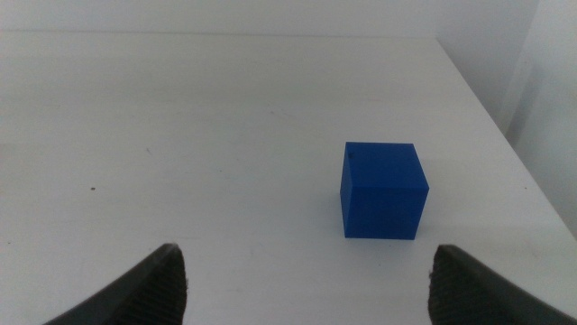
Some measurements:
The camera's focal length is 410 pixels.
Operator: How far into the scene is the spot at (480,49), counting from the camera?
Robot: Approximately 24.6 inches.
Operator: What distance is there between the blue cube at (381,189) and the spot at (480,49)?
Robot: Approximately 18.2 inches.
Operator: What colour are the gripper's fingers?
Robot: black
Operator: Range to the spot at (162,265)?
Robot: Approximately 3.9 inches.
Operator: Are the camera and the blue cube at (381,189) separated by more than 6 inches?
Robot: Yep.
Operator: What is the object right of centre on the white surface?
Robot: a blue block
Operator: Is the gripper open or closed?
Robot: open
